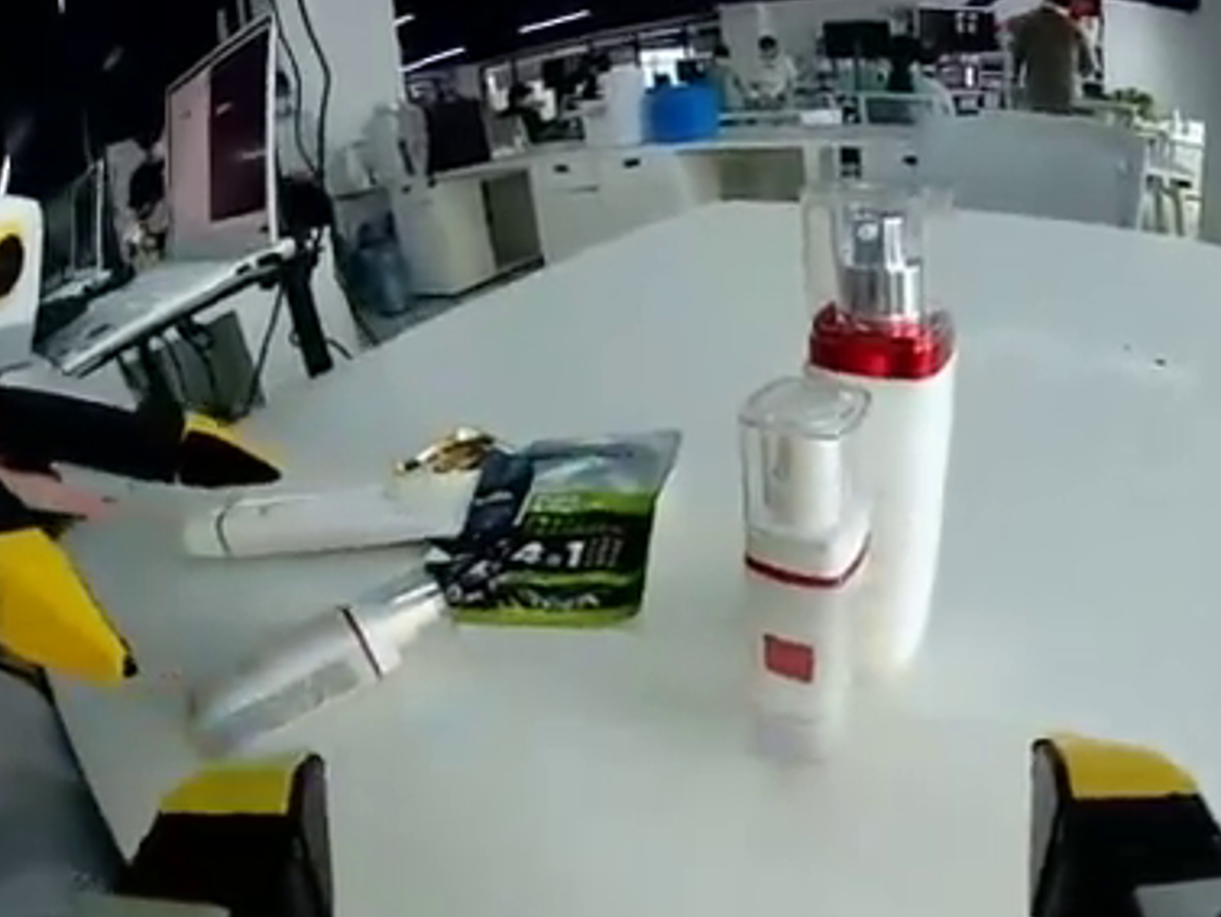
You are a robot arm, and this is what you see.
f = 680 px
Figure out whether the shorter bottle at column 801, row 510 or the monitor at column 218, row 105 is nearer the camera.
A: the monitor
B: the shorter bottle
B

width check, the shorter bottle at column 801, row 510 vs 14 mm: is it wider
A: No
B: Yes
B

